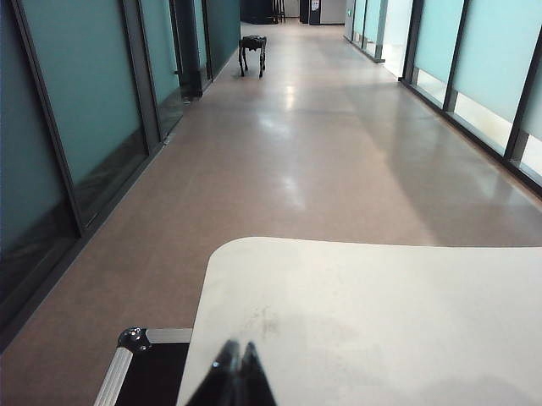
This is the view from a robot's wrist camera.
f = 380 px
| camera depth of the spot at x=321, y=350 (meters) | 0.29 |
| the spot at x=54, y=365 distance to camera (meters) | 1.24 |
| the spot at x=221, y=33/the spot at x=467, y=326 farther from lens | spot at x=221, y=33 |
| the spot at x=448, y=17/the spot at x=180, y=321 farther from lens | spot at x=448, y=17 |
